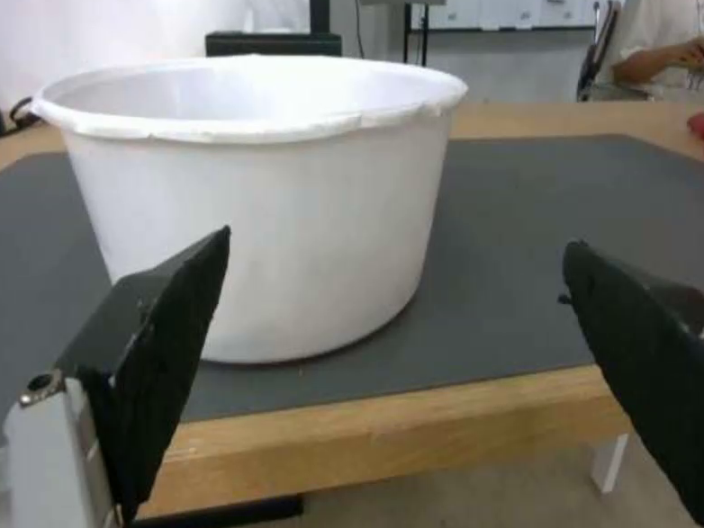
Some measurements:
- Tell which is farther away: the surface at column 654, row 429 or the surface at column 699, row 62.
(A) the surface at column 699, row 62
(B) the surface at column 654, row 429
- A
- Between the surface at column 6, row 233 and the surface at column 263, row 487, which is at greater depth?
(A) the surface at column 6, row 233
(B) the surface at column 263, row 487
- A
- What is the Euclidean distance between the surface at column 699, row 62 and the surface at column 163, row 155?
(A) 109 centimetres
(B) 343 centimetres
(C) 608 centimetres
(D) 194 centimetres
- D
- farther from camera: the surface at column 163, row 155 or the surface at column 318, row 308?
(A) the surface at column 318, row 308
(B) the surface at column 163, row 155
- A
